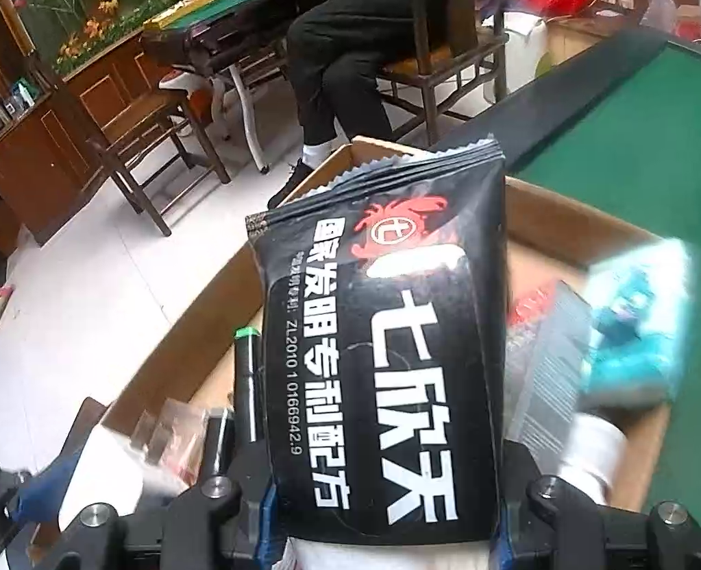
[INFO] farther object (pixel (155,319) | pixel (66,40)): pixel (66,40)
[INFO] camera range to pixel (683,422): 13cm
[INFO] closer one (pixel (253,189), pixel (537,527)): pixel (537,527)
[INFO] pixel (107,47) distance to camera: 191cm
[INFO] pixel (416,1) depth estimate: 85cm
[INFO] 3D distance between pixel (155,319) and pixel (416,1): 124cm
